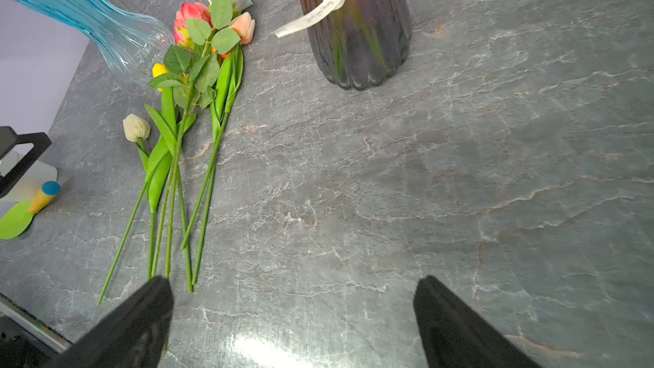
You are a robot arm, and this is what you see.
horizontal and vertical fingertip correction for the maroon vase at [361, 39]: Right 6.0 cm and up 6.6 cm.
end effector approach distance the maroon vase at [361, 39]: 18.0 cm.
